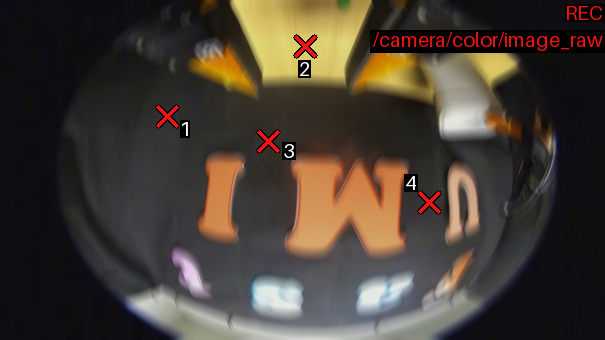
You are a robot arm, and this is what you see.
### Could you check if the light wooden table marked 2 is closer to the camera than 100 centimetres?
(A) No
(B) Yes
(B) Yes

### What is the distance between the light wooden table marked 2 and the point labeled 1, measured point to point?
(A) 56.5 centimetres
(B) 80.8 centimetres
(B) 80.8 centimetres

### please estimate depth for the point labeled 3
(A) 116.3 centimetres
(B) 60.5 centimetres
(B) 60.5 centimetres

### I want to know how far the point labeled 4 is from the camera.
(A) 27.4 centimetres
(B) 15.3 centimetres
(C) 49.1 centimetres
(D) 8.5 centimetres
(C) 49.1 centimetres

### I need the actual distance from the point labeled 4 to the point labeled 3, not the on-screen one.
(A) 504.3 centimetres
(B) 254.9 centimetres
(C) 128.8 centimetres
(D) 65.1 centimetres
(D) 65.1 centimetres

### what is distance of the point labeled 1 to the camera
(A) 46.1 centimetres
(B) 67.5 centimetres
(B) 67.5 centimetres

